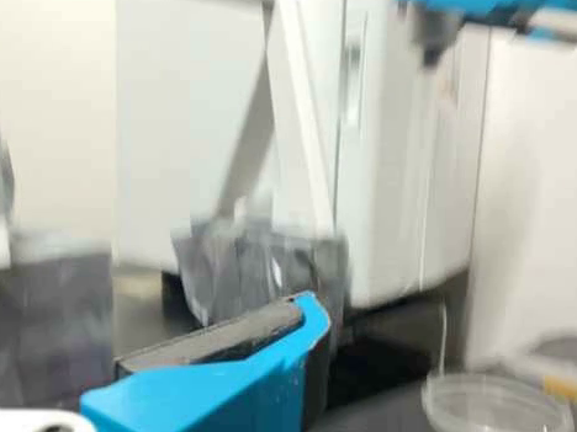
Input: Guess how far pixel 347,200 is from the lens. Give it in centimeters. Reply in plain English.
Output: Roughly 52.8 cm from the viewpoint.
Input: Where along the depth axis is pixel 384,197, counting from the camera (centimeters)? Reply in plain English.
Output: Maybe 53.5 cm.
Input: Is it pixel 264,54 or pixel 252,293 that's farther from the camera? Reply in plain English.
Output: Pixel 264,54 is the more distant one.
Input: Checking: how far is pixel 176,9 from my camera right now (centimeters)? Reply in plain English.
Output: 64.0 cm.
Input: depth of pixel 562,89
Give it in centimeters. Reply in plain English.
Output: Depth: 70.6 cm.
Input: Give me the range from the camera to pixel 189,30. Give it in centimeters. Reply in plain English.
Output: 62.9 cm from the camera.
